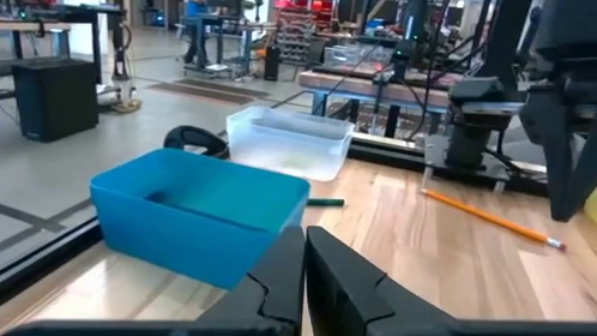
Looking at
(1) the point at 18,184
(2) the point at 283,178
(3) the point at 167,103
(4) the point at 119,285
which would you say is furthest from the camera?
(3) the point at 167,103

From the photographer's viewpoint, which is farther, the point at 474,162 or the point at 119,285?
the point at 474,162

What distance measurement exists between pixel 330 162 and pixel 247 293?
51.5 centimetres

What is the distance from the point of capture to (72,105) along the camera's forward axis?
3.029 meters

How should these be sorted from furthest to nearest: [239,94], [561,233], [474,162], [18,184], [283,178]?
[239,94] → [18,184] → [474,162] → [561,233] → [283,178]

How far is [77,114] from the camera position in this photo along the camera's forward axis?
3.088m

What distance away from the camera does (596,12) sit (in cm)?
29.5

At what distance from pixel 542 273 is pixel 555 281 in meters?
0.014

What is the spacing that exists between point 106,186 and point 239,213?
0.475 ft

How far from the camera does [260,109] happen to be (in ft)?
2.252

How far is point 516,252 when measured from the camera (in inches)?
17.79

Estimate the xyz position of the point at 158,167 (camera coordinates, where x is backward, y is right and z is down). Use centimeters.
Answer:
(-43.9, -16.1, -0.1)

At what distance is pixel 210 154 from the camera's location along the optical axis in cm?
59.5

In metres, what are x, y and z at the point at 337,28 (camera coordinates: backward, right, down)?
(-4.987, 0.485, -1.763)

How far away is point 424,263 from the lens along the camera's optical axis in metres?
0.408

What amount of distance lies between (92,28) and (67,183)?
2.091 metres

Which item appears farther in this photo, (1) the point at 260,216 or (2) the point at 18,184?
(2) the point at 18,184

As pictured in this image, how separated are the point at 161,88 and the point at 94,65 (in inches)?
68.95

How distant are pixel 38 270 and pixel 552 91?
0.440 metres

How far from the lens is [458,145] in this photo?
0.649m

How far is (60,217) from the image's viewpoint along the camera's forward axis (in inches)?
76.66

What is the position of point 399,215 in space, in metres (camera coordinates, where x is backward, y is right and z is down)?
(-0.507, 0.129, 0.061)
